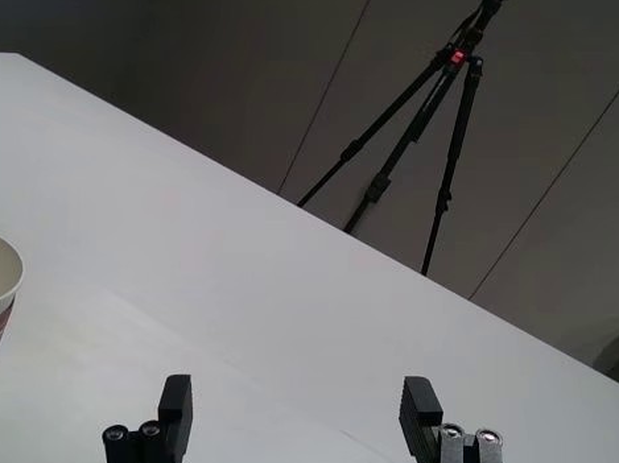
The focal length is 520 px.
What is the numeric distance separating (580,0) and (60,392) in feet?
5.311

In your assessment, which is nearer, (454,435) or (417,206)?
(454,435)

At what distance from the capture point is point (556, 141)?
1.657 m

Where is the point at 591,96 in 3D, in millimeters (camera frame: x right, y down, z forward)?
(814, -389, 1577)

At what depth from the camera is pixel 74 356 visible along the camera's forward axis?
18.06 inches

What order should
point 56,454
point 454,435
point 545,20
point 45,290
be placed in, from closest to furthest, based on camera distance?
point 454,435 → point 56,454 → point 45,290 → point 545,20

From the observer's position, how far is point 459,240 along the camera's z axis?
1.883 metres

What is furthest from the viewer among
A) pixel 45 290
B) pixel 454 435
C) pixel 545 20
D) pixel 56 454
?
pixel 545 20

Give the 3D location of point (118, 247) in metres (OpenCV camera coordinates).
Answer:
(-0.229, 0.019, 0.604)

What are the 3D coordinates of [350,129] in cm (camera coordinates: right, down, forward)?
(14.2, -36.1, 188.3)

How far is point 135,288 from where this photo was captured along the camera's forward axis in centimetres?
56.3

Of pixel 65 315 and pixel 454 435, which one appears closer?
pixel 454 435

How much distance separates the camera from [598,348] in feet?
6.277

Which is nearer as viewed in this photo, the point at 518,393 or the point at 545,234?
the point at 518,393

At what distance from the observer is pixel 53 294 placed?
510mm

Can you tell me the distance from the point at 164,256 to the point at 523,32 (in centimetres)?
136.3

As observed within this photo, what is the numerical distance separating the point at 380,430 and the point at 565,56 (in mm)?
1404

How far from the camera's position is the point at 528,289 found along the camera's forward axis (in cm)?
189.5

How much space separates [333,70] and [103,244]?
1395 mm

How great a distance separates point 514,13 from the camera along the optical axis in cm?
154.2

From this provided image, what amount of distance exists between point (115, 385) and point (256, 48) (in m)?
1.658

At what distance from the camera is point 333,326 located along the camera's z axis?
64.1cm

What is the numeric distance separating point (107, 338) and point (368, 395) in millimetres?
282
